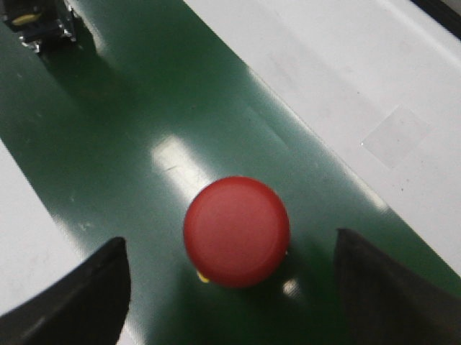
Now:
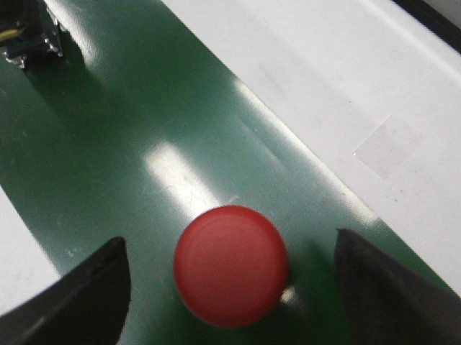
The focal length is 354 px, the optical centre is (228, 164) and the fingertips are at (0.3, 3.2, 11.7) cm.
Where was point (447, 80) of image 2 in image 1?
[454, 73]
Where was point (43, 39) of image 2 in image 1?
[58, 25]
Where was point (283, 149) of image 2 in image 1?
[289, 132]
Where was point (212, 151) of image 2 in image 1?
[219, 132]
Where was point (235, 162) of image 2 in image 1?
[240, 143]
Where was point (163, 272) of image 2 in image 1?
[171, 245]
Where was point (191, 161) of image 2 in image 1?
[199, 142]
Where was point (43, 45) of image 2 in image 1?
[58, 30]
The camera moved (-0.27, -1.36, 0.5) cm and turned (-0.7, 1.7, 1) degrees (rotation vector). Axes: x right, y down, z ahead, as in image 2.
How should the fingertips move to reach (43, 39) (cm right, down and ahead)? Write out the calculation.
Same point in image 1: (58, 25)
Lens distortion: small
With the camera's turn undone = (58, 25) rotated by (0.7, -1.7, -1) degrees = (42, 21)
Parallax in y = 21 - 39 = -18 px
Pixels from centre = 21 - 164 = -143 px
Depth = (focal length * move down - pixels from centre * move ahead) / parallax = (354 * (-1.36) - (-143) * 0.5) / (-18) = (-481.44 - (-71.5)) / (-18) = -409.94 / (-18) = 22.8 cm
Right of the camera ~ -11.8 cm
Down from the camera ~ -7.9 cm
From the fingertips = (right, down, depth) - fingertips = (-11.8, -7.9, 22.8) - (0.3, 3.2, 11.7) = (-12.1, -11.1, 11.1) cm
Between the fingers? no
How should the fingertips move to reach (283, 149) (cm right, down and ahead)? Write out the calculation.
Same point in image 1: (289, 132)
Lens distortion: small
With the camera's turn undone = (289, 132) rotated by (0.7, -1.7, -1) degrees = (278, 127)
Parallax in y = 127 - 149 = -22 px
Pixels from centre = 127 - 164 = -37 px
Depth = (focal length * move down - pixels from centre * move ahead) / parallax = (354 * (-1.36) - (-37) * 0.5) / (-22) = (-481.44 - (-18.5)) / (-22) = -462.94 / (-22) = 21.0 cm
Right of the camera = (x - centre x) * depth / focal length = (283 - 228) * 21.0 / 354 = 3.3 cm
Down from the camera = (y - centre y) * depth / focal length = (149 - 164) * 21.0 / 354 = -0.9 cm
From the fingertips = (right, down, depth) - fingertips = (3.3, -0.9, 21.0) - (0.3, 3.2, 11.7) = (3.0, -4.1, 9.3) cm
Between the fingers? no
